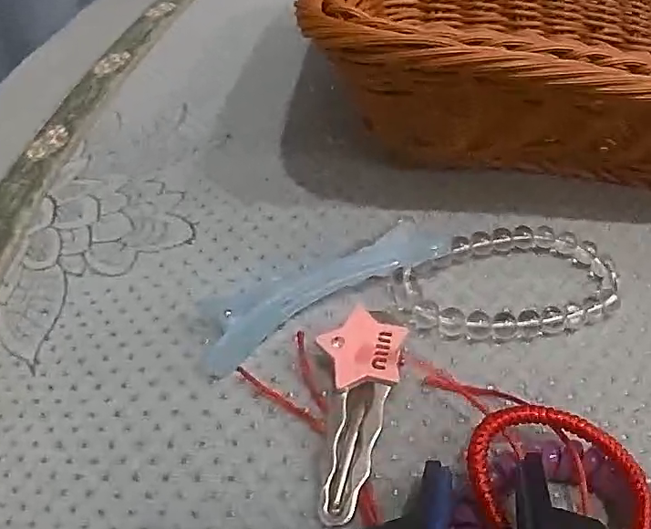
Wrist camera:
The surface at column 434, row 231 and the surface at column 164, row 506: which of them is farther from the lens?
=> the surface at column 434, row 231
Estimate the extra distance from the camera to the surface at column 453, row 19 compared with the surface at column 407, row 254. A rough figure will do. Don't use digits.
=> twelve centimetres
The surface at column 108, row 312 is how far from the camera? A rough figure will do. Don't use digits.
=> seventeen centimetres
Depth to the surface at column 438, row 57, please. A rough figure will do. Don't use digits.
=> fourteen centimetres
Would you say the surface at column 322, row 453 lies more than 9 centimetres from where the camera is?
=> yes
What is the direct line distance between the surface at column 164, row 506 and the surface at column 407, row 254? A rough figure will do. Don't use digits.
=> ten centimetres
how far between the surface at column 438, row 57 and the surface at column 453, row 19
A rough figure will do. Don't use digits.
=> seventeen centimetres
